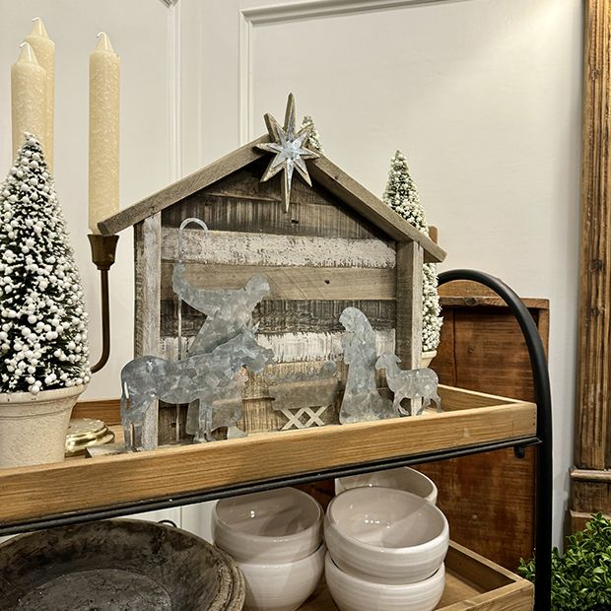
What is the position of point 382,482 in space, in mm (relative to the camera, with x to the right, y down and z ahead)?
(134, 307, 986)

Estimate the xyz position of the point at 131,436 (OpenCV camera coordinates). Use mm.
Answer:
(-191, 144, 625)

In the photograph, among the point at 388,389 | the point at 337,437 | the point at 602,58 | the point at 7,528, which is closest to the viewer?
the point at 7,528

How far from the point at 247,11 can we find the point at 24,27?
1.95 ft

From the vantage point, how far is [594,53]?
1265mm

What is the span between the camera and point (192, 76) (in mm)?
1397

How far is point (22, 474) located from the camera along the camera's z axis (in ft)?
1.62

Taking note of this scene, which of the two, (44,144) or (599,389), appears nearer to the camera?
(44,144)

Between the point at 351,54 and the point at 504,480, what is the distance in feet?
3.53

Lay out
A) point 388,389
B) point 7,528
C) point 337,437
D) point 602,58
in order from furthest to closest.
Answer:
point 602,58 → point 388,389 → point 337,437 → point 7,528

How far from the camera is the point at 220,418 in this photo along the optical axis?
667mm

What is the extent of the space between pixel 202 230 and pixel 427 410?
0.43 meters

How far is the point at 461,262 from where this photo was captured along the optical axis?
1.36 metres

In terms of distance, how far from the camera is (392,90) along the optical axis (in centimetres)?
139

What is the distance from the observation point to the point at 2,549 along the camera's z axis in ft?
2.32

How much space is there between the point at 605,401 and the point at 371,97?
2.94 feet

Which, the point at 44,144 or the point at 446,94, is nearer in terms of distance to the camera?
the point at 44,144

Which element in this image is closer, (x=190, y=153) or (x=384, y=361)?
(x=384, y=361)

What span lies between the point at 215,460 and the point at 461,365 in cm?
84

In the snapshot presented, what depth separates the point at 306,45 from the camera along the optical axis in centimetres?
142

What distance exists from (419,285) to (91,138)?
1.67 ft

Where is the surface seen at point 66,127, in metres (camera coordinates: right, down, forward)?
(-0.46, -0.34, 1.10)

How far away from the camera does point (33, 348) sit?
0.55 m
